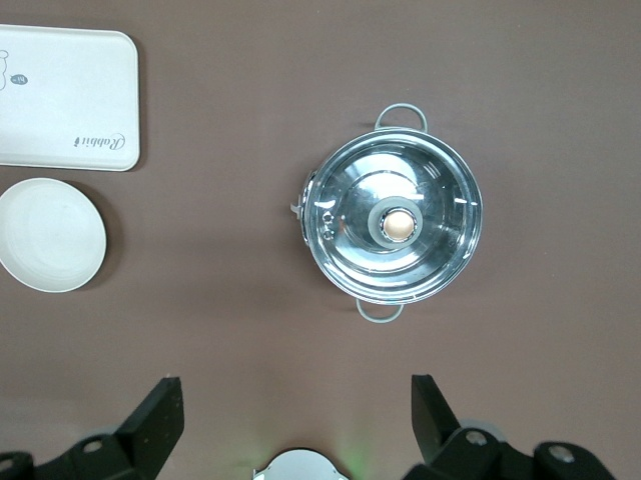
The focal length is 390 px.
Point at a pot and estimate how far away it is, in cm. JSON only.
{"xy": [388, 212], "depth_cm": 48.2}
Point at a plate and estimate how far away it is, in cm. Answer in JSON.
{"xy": [52, 227], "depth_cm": 67.0}
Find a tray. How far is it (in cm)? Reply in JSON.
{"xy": [67, 79], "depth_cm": 62.9}
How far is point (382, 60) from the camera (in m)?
0.617
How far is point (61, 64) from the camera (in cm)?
62.5
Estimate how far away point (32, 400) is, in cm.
72.9
